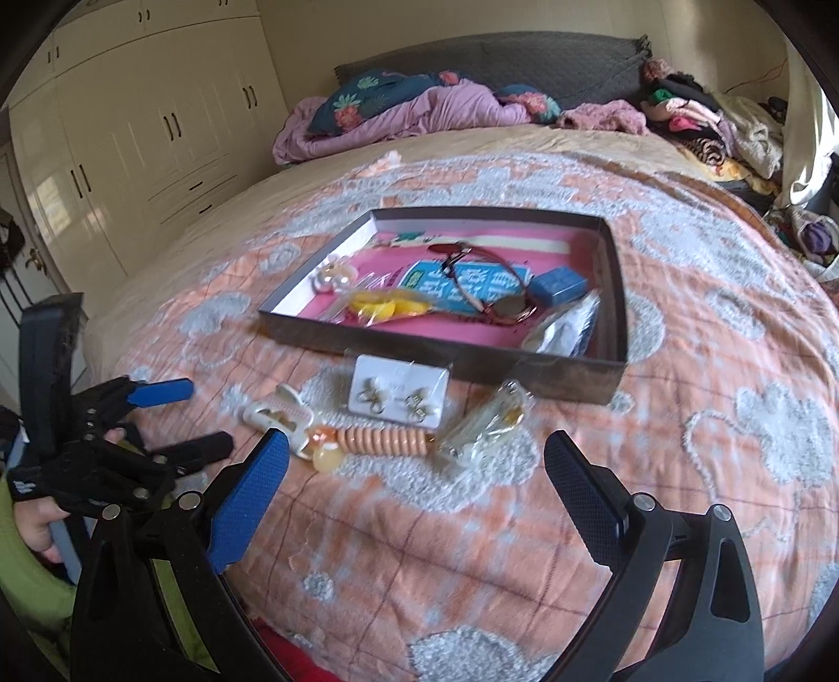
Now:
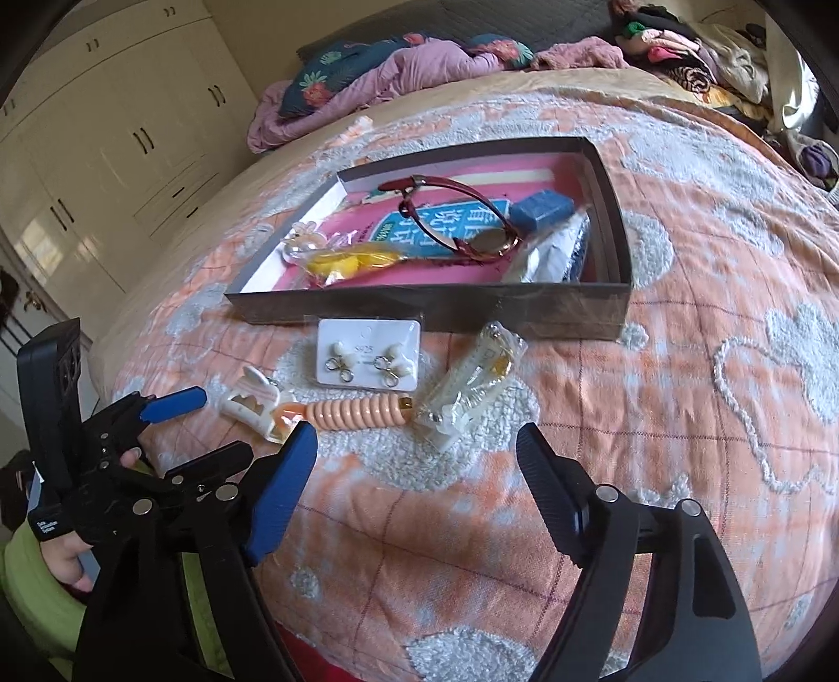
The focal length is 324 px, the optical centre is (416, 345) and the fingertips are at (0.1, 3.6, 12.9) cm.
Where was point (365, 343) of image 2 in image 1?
[398, 382]
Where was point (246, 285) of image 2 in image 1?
[278, 305]
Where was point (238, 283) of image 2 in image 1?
[272, 301]
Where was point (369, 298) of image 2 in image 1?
[405, 343]
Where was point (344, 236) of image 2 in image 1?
[378, 277]
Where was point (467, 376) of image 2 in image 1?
[486, 422]
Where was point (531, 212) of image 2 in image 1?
[550, 287]
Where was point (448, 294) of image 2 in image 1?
[474, 352]
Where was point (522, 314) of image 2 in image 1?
[534, 376]
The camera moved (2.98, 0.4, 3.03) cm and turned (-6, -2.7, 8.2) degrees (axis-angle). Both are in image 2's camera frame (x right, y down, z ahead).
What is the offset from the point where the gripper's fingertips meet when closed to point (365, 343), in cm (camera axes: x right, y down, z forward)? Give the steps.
Same point in image 1: (398, 382)
Lens distortion: small
With the camera's turn undone = (398, 382) rotated by (6, 2.7, -8.2) degrees = (416, 349)
Disparity in x = 416 − 365 = 51 px
Pixels from centre = 416 − 416 = 0 px
Depth = (focal length × move right − pixels from centre × move ahead) ÷ disparity = (324 × 2.98 − 0 × 3.03) ÷ 51 = (965.52 − 0) ÷ 51 = 965.52 ÷ 51 = 18.9 cm
Right of the camera = (x − centre x) × depth ÷ focal length = (365 − 416) × 18.9 ÷ 324 = -3.0 cm
Down from the camera = (y − centre y) × depth ÷ focal length = (343 − 345) × 18.9 ÷ 324 = -0.1 cm
Offset = (right, down, depth) − fingertips = (-3.0, -0.1, 18.9) − (0.1, 3.6, 12.9) = (-3.1, -3.7, 6.0) cm
Would closing now pinch that exact spot? no
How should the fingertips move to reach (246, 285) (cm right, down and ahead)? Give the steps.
Same point in image 1: (278, 305)
Lens distortion: too large to triangulate
Estimated depth ≈ 26.7 cm
Right of the camera ≈ -15.8 cm
Down from the camera ≈ -5.6 cm
Offset = (right, down, depth) − fingertips = (-15.8, -5.6, 26.7) − (0.1, 3.6, 12.9) = (-15.9, -9.2, 13.8) cm
Would closing now pinch that exact spot? no
